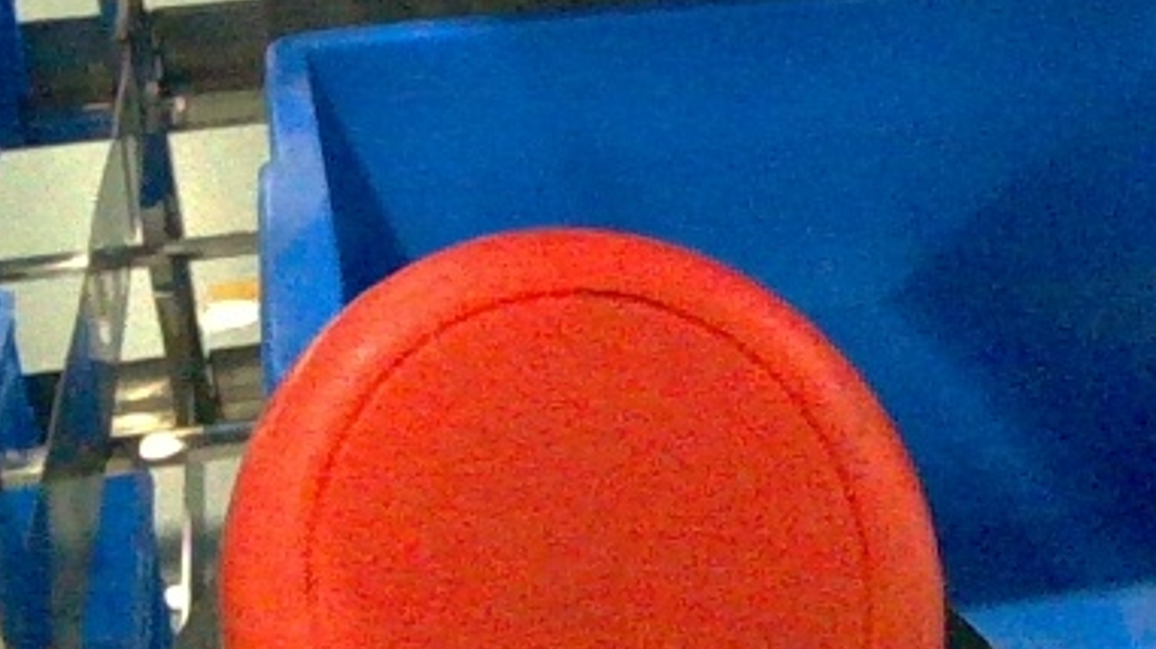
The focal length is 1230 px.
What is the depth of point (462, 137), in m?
0.535
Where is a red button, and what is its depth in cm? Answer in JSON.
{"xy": [584, 577], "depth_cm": 6.5}
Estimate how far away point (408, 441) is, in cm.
6.7
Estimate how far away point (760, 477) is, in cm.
6.7
